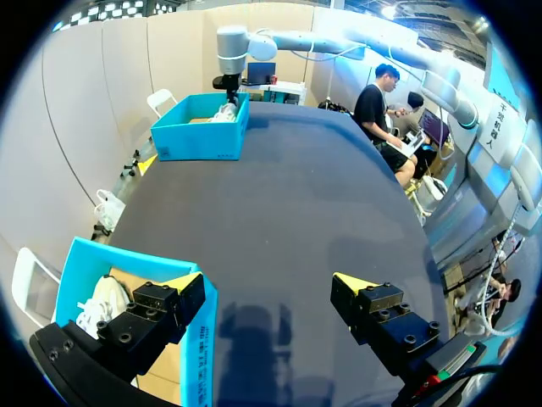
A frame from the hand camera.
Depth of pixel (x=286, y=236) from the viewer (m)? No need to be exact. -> 0.41 m
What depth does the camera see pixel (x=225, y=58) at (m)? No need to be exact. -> 0.43 m
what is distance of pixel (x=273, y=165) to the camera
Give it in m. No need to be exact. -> 0.57 m
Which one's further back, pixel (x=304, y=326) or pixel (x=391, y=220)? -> Pixel (x=391, y=220)
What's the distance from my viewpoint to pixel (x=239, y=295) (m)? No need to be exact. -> 0.31 m
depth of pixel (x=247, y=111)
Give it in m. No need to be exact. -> 0.71 m
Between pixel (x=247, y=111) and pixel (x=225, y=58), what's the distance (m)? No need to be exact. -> 0.29 m
